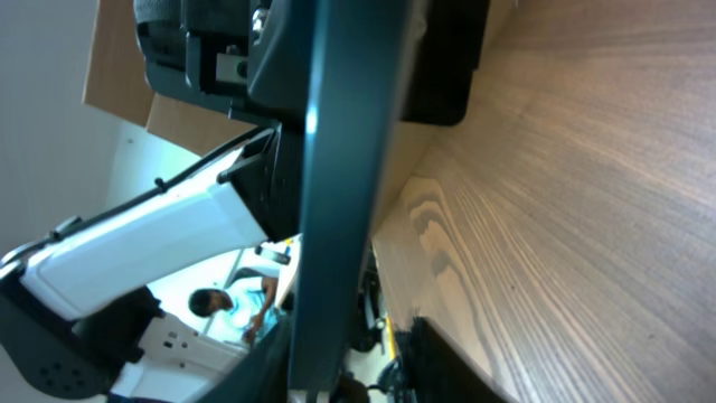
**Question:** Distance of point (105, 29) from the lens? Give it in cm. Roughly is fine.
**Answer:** 73 cm

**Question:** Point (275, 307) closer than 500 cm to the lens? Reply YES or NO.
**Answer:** YES

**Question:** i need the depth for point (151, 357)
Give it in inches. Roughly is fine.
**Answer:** 13 in

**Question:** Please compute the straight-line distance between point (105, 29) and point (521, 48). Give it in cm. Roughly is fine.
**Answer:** 81 cm

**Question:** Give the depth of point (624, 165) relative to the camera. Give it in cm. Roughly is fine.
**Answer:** 36 cm

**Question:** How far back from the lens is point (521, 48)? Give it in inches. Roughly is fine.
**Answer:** 25 in

